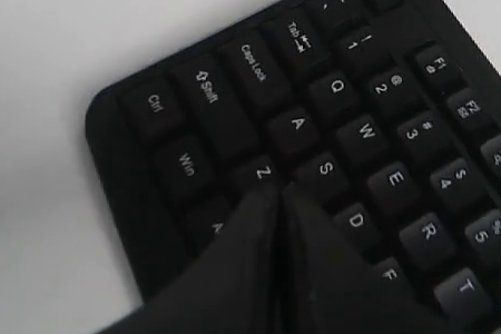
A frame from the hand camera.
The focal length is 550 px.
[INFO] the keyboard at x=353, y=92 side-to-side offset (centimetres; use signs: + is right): 3
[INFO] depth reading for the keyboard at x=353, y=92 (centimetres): 19
